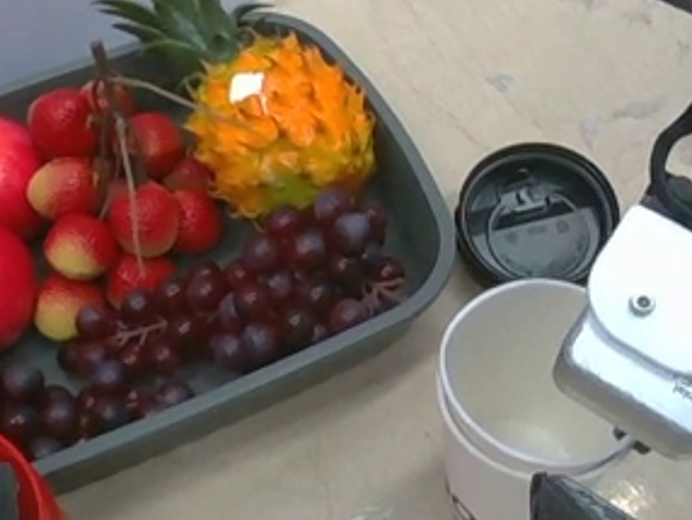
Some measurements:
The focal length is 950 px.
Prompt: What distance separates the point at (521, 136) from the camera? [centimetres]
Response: 63.3 centimetres.

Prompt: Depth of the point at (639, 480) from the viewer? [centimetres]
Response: 49.1 centimetres.

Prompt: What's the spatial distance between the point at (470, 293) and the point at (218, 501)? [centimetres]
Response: 19.1 centimetres.

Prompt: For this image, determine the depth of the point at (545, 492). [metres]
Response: 0.135 metres.

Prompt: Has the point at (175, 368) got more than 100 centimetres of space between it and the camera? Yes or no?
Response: No.

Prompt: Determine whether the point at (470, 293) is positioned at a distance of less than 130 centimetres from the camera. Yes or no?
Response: Yes.

